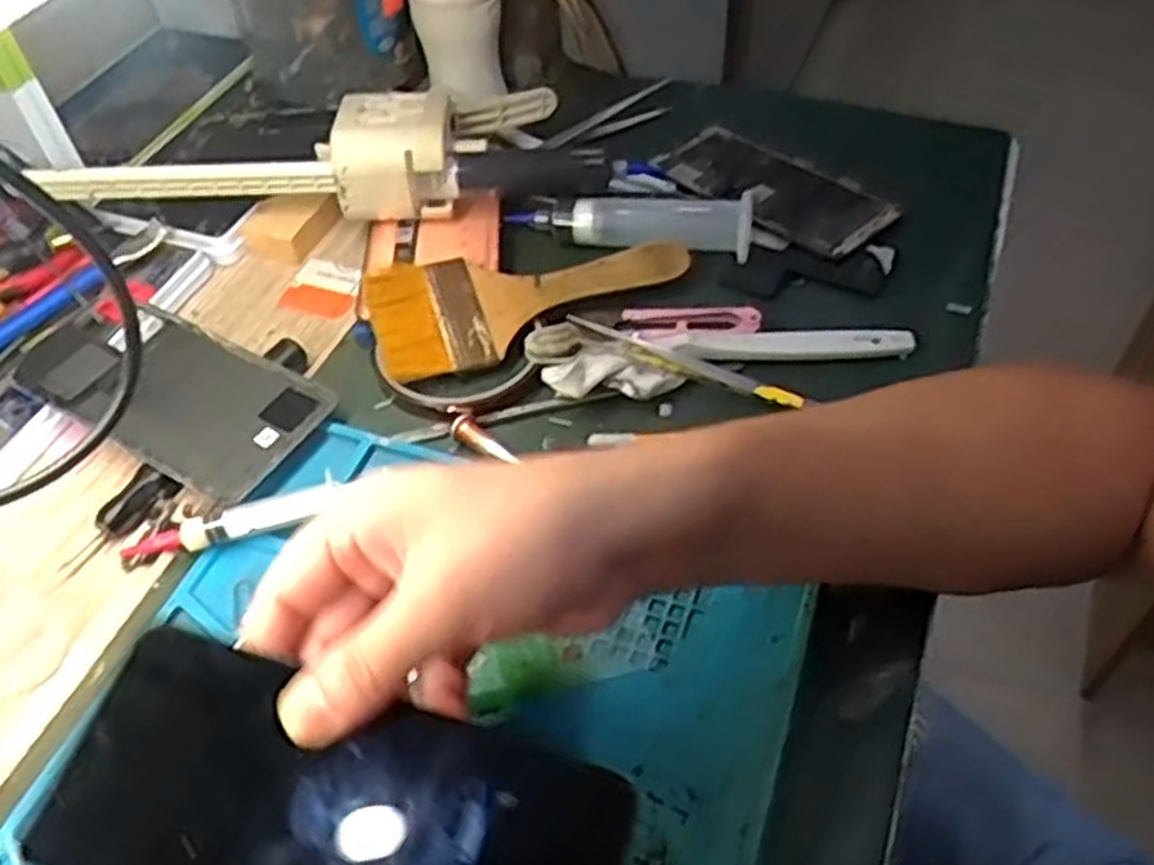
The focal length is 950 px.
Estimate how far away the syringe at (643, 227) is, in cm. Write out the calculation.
Opposite edges: (504, 221), (752, 221)
Physical span across the view ≈ 13.2 cm
Span in the image = 752 - 504 = 248 px
Depth = focal length × physical span / span in the image = 950 × 13.2 / 248 = 50.6 cm
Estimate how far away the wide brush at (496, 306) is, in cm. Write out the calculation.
Opposite edges: (370, 324), (691, 263)
Physical span across the view ≈ 16.4 cm
Span in the image = √((691 - 370)² + (324 - 263)²) = 327 px
Depth = focal length × physical span / span in the image = 950 × 16.4 / 327 = 47.6 cm
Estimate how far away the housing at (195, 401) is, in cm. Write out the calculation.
Opposite edges: (65, 323), (286, 457)
Physical span across the view ≈ 12.4 cm
Span in the image = √((286 - 65)² + (457 - 323)²) = 258 px
Depth = focal length × physical span / span in the image = 950 × 12.4 / 258 = 45.7 cm
